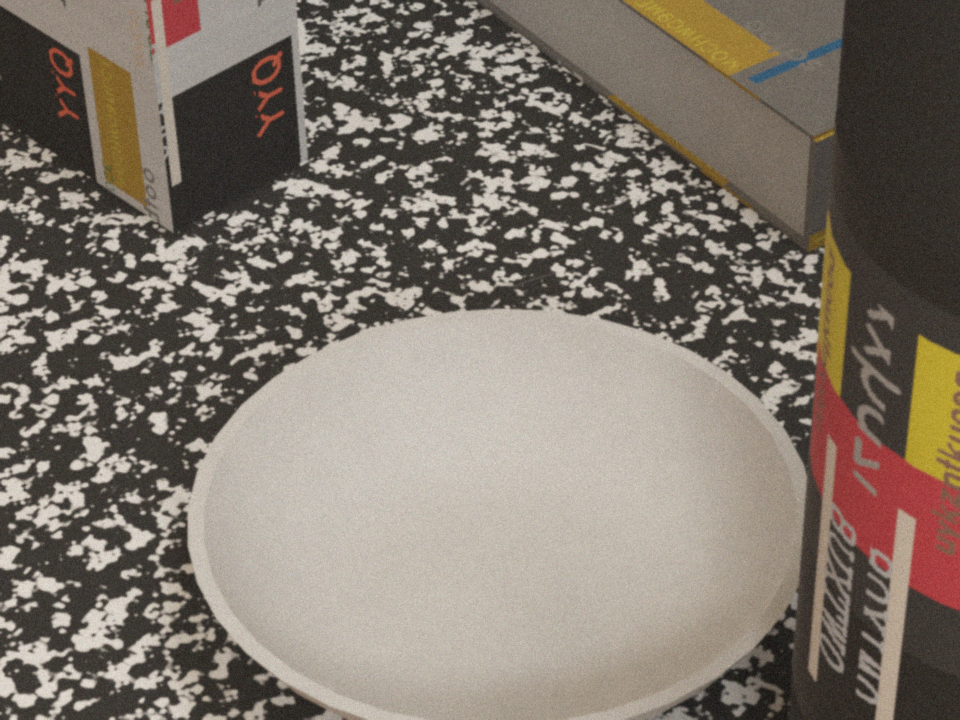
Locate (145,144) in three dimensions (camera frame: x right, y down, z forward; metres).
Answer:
(-0.074, -0.048, 0.594)

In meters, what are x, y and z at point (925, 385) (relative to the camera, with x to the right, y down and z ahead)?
(0.061, 0.003, 0.364)

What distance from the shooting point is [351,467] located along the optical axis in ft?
1.736

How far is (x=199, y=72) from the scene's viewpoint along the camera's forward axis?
586 millimetres

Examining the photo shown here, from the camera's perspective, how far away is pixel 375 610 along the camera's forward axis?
0.506 m

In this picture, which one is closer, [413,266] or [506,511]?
[506,511]

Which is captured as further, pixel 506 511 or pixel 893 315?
pixel 506 511

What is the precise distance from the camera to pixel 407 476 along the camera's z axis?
532mm

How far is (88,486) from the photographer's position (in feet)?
1.772

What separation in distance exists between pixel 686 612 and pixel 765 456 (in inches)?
1.34

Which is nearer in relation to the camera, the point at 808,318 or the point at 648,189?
the point at 808,318

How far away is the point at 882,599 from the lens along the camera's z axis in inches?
15.52

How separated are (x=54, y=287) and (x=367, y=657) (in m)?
0.139

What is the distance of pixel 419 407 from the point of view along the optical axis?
1.762 ft

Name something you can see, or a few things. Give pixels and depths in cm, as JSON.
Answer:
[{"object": "bowl", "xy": [499, 521], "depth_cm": 52.4}]

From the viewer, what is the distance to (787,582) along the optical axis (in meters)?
0.479

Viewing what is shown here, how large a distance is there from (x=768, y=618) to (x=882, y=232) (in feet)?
0.425

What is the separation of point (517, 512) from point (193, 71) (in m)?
0.130
